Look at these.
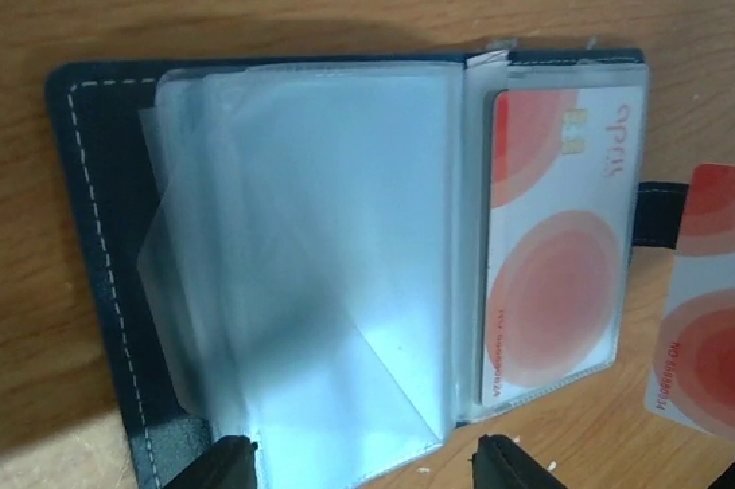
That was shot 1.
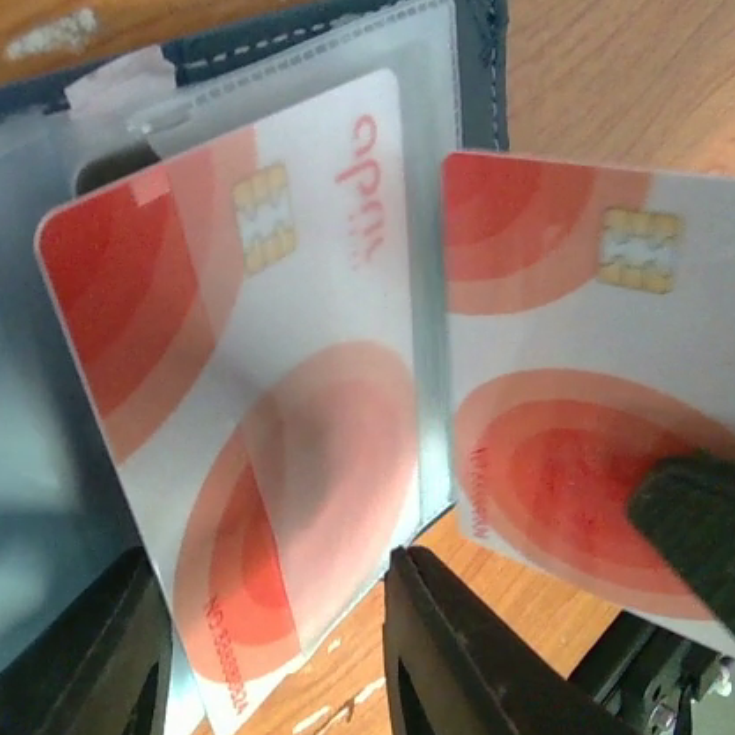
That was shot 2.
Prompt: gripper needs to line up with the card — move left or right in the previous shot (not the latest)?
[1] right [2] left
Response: 1

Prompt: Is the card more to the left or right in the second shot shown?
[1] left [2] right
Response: 1

